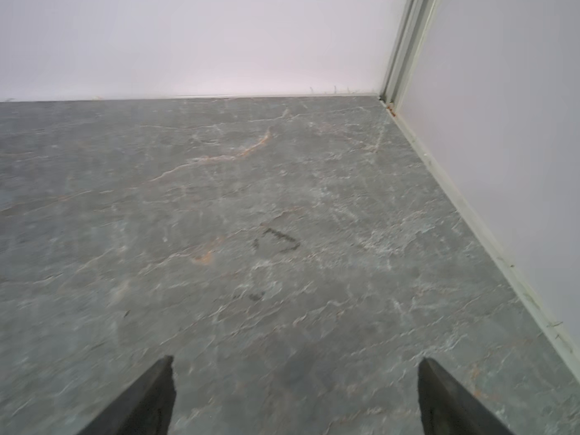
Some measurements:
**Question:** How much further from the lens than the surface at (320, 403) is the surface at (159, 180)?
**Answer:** 13.4 cm.

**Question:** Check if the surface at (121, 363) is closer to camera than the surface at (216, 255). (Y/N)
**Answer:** Y.

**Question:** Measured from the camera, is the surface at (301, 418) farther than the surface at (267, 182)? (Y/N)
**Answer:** N.

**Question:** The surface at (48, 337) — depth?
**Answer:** 22.4 cm.

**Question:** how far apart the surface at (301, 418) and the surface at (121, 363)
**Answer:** 14.2 cm.

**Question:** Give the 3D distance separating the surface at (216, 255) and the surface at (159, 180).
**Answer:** 13.1 cm.

